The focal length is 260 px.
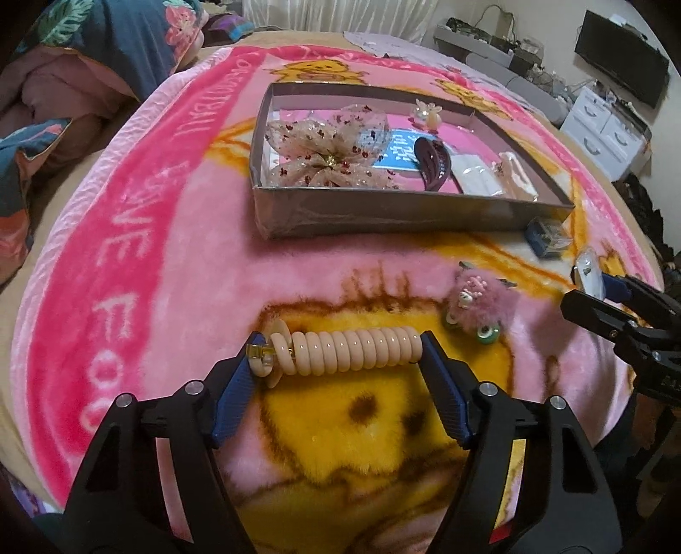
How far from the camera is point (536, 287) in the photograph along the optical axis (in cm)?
16.3

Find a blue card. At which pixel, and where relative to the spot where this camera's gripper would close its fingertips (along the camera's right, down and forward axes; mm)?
[396,154], offset (55, -148, 102)

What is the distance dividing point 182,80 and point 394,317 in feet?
1.599

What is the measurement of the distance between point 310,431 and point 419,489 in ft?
0.198

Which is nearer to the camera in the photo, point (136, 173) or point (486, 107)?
point (136, 173)

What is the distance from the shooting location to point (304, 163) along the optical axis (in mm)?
158

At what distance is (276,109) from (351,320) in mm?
280

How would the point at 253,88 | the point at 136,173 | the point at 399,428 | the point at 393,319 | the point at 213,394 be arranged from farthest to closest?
1. the point at 253,88
2. the point at 136,173
3. the point at 393,319
4. the point at 399,428
5. the point at 213,394

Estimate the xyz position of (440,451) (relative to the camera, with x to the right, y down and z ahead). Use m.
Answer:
(0.048, 0.086, 0.097)

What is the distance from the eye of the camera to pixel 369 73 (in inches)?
16.99

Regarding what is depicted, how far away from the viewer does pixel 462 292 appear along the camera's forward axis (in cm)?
12.2

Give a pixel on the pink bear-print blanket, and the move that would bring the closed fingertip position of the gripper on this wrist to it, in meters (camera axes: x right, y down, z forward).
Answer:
(170, 264), offset (-0.106, -0.039, 0.010)

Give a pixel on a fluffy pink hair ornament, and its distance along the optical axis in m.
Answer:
(477,303), 0.117 m

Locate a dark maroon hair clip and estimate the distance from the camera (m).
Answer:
[434,164], 0.197 m

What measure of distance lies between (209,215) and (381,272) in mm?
125

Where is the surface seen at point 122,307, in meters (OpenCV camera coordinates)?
(-0.133, 0.022, 0.119)

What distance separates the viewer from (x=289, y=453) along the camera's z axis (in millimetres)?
91

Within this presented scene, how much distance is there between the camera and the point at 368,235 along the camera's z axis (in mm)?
169

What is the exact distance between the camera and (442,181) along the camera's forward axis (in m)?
0.187

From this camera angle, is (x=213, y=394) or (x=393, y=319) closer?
(x=213, y=394)

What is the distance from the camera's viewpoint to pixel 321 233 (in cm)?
16.2

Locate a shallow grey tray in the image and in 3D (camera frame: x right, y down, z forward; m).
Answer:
[383,213], at (0.026, -0.035, 0.154)

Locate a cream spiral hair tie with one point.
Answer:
(347, 352)
